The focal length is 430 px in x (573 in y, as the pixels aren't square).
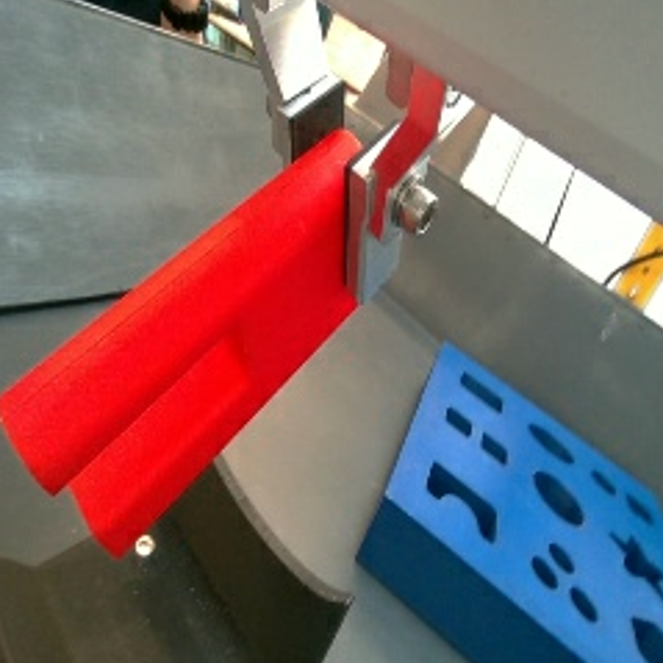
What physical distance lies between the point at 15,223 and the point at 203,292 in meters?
0.300

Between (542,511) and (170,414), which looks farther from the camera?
(542,511)

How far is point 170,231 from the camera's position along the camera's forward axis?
421 millimetres

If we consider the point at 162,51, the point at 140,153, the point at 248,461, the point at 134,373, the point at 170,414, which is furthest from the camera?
the point at 162,51

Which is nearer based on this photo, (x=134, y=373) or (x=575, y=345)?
(x=134, y=373)

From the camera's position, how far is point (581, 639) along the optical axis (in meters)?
0.257

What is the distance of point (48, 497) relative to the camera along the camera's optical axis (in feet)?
0.776

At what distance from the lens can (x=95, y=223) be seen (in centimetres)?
36.5

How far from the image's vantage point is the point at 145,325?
0.333ft

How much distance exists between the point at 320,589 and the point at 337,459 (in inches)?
6.57

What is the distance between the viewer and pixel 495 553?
0.277 metres

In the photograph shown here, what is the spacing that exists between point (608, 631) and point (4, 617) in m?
0.324

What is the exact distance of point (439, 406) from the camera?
1.222ft

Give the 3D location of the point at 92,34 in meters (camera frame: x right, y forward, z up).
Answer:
(-0.220, 0.388, 0.205)

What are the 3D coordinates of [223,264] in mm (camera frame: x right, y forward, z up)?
(-28, 112, 13)

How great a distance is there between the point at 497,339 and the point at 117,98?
1.547 ft

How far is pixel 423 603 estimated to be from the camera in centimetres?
28.2

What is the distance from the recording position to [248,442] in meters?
0.328

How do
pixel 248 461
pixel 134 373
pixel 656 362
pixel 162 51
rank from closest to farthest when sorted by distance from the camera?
pixel 134 373 → pixel 248 461 → pixel 162 51 → pixel 656 362

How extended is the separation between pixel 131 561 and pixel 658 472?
517 millimetres

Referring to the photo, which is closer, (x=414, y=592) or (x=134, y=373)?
(x=134, y=373)

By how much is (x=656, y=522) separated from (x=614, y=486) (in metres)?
0.036

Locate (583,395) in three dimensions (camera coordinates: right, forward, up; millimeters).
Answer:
(291, 504, -55)
